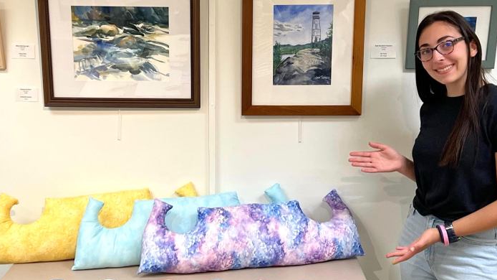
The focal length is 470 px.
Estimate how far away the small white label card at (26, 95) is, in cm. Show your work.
Endpoints: (15, 94), (38, 95)
True span ≈ 8.7 cm
Span in pixels = √((38 − 15)² + (95 − 94)²) = 23 px
Distance from the camera = focal length × true span ÷ span in pixels = 470 × 8.7 ÷ 23 = 177.8 cm
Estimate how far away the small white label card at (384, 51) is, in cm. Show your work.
Endpoints: (370, 51), (396, 51)
True span ≈ 10.0 cm
Span in pixels = 396 − 370 = 26 px
Distance from the camera = focal length × true span ÷ span in pixels = 470 × 10.0 ÷ 26 = 180.8 cm
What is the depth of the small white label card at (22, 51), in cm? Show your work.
Endpoints: (11, 51), (35, 51)
True span ≈ 9.1 cm
Span in pixels = 35 − 11 = 24 px
Distance from the camera = focal length × true span ÷ span in pixels = 470 × 9.1 ÷ 24 = 178.2 cm
